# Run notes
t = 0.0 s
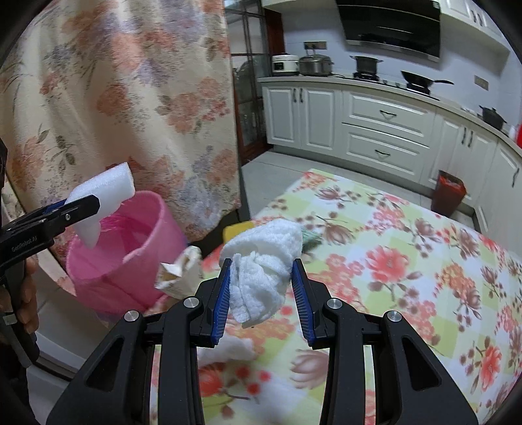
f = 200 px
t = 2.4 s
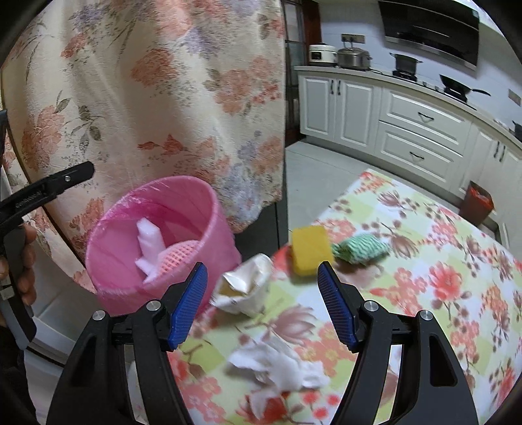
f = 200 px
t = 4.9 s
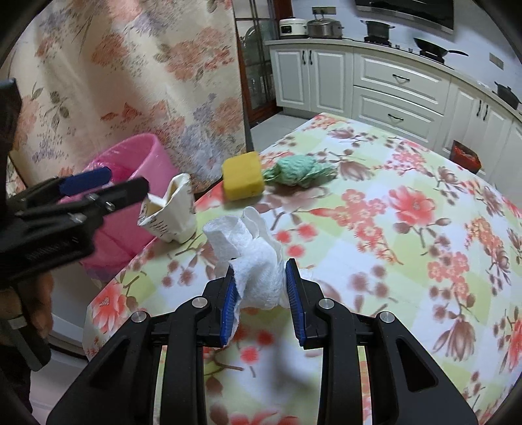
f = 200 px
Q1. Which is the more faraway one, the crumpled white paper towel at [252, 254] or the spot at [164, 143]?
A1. the spot at [164, 143]

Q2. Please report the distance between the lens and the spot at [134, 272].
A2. about 208mm

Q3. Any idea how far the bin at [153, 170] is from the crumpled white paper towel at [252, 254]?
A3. about 205mm

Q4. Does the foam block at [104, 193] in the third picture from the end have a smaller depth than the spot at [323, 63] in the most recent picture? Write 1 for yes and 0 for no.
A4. 1

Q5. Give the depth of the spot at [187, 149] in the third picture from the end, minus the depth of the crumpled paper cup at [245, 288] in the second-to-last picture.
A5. 292mm

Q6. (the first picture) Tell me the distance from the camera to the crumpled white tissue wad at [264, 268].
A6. about 111mm

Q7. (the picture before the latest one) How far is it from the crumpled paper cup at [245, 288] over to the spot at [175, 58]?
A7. about 362mm

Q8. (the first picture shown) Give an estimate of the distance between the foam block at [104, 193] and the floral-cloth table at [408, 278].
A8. about 400mm

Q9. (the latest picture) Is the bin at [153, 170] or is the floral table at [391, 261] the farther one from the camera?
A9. the bin

